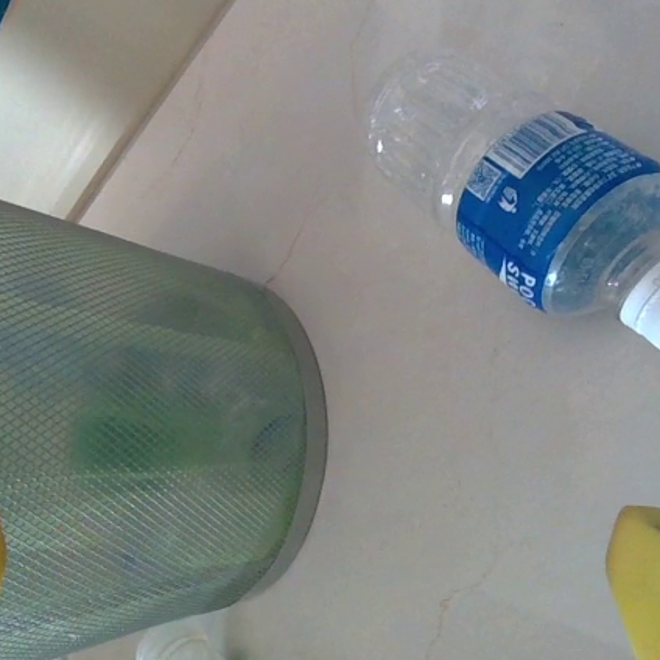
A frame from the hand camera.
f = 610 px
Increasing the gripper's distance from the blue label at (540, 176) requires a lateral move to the left.
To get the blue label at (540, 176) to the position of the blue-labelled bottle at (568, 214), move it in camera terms 5 millimetres to the right, 14 millimetres down and 9 millimetres back.
